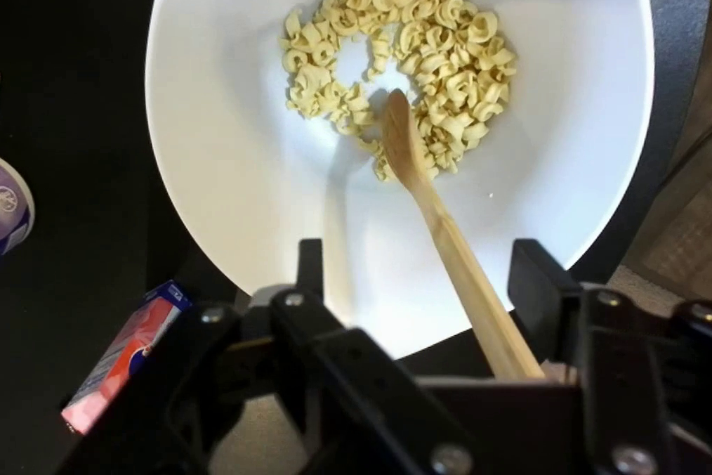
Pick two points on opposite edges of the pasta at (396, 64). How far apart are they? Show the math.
True size: about 14.8 cm
Endpoints: (320, 5), (485, 134)
Size in the image = sqrt((485 - 320)^2 + (134 - 5)^2) = 209 px
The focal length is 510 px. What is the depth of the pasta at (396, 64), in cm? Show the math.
Distance = focal length * true size / size in the image = 510 * 14.8 / 209 = 36.1 cm
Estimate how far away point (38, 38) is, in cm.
44.4
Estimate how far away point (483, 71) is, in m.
0.36
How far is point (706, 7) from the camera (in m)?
0.39
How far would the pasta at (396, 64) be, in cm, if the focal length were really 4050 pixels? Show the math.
Distance = focal length * true size / size in the image = 4050 * 14.8 / 209 = 286.8 cm
